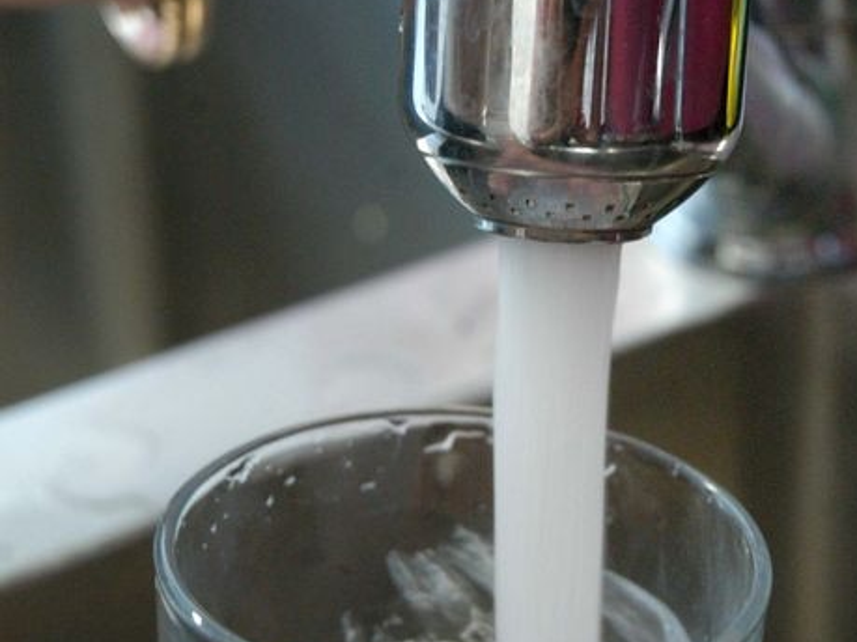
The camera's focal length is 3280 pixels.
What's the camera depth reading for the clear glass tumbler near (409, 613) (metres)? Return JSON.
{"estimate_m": 0.446}
